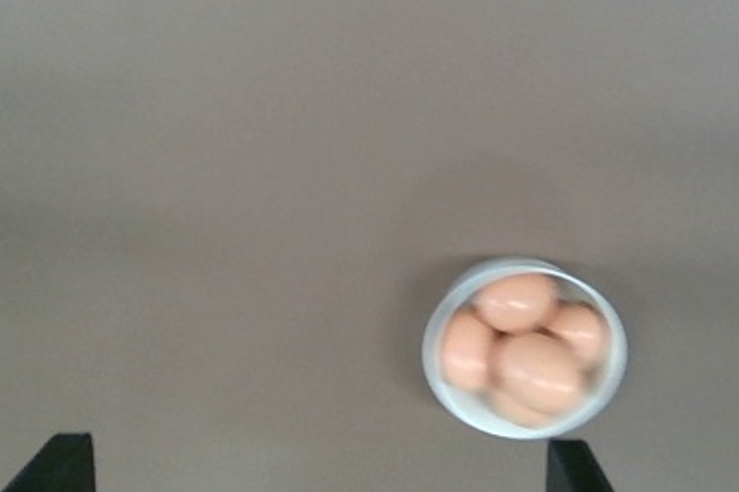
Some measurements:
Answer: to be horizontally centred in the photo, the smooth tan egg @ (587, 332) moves left.
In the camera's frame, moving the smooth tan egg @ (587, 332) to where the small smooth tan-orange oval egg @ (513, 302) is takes 48 mm left, 20 mm up and 11 mm back.
